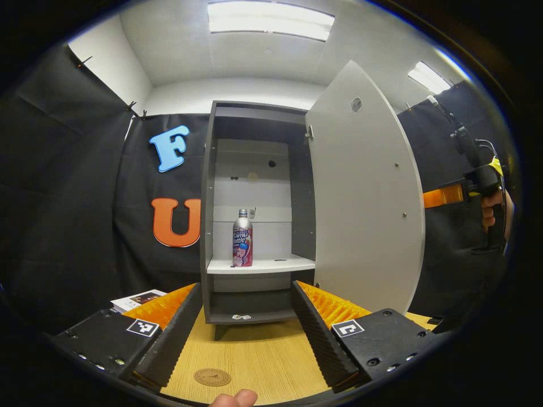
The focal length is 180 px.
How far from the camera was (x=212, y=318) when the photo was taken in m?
0.411

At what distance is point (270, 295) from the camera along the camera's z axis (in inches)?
24.62

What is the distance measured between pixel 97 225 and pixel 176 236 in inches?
17.40

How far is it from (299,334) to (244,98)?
2.189 m

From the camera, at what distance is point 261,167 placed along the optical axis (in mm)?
781

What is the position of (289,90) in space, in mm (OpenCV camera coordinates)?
(266, -1544, 1788)

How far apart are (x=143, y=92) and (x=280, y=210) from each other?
2208 millimetres

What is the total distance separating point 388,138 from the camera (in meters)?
0.262

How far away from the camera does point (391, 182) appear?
267 mm

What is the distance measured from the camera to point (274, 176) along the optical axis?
791 millimetres

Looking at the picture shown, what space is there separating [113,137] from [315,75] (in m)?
2.263

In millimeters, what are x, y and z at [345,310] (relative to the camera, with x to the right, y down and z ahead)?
(51, 79, 92)

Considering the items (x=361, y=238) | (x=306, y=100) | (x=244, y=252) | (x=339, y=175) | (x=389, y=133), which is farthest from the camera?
(x=306, y=100)

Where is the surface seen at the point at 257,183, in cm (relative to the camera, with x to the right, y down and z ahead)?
(-6.0, -9.4, 76.1)

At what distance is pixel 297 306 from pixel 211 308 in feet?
1.679

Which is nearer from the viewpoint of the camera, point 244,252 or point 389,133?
point 389,133

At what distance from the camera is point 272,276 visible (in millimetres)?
702

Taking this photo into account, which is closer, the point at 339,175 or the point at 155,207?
the point at 339,175

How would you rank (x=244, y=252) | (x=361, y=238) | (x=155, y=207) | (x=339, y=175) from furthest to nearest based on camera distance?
(x=155, y=207)
(x=244, y=252)
(x=339, y=175)
(x=361, y=238)

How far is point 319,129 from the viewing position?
1.661 feet

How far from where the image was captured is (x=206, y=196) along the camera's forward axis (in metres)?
0.459

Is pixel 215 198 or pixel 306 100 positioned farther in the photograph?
pixel 306 100

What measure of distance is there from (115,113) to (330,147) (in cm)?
120.1
